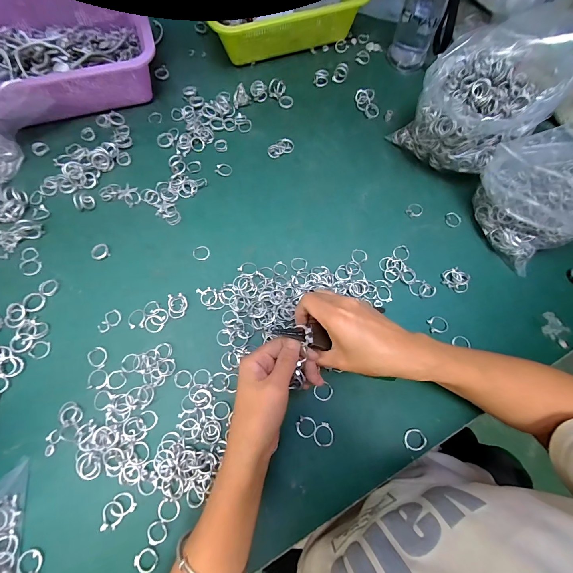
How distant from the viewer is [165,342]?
35.9 centimetres

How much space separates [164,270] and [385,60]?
0.53m

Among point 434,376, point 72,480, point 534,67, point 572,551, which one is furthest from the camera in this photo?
point 534,67

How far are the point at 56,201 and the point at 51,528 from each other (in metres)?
0.40

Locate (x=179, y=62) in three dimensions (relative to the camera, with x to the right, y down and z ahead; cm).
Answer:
(-17.9, -37.6, 51.5)

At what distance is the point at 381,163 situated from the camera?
0.46 m

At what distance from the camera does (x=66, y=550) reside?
0.29 metres

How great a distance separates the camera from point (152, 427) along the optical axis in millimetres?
326

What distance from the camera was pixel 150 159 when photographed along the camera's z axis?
1.471 ft

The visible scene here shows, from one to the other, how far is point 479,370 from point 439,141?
303 millimetres

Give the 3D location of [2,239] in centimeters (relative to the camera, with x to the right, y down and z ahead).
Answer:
(-37.5, -6.1, 39.8)

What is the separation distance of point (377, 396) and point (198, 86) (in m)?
0.54

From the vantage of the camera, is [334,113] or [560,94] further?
[334,113]

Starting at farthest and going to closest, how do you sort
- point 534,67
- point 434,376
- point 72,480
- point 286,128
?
point 286,128 → point 534,67 → point 72,480 → point 434,376

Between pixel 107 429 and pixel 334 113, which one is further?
pixel 334 113

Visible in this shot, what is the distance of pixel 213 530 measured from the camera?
0.23 metres

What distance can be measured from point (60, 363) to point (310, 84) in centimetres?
55.8

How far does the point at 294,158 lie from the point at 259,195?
8.3 cm

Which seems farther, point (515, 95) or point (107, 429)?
point (515, 95)

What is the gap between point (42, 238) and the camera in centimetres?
40.2

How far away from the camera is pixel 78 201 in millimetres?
413

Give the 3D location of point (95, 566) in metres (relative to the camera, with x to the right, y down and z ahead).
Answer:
(-0.186, 0.273, 0.282)

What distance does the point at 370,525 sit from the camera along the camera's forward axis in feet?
0.79
